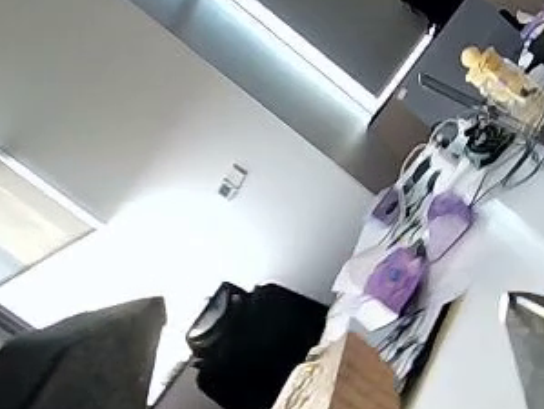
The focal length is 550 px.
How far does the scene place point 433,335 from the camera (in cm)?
72.0

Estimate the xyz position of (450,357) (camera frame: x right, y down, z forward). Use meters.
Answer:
(0.216, 0.185, 0.635)

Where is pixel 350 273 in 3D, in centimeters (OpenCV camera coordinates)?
(13.1, 11.7, 92.1)

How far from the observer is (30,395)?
0.068 m

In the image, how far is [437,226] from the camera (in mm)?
933

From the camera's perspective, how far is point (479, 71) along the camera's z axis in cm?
102.7

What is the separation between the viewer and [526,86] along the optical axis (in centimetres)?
102.0

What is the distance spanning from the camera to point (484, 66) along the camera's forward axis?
1018 mm

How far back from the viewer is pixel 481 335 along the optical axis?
60.0 cm

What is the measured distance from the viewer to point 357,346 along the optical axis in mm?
152

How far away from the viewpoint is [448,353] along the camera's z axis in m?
0.649

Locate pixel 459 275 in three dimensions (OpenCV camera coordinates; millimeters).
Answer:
(283, 106, 802)
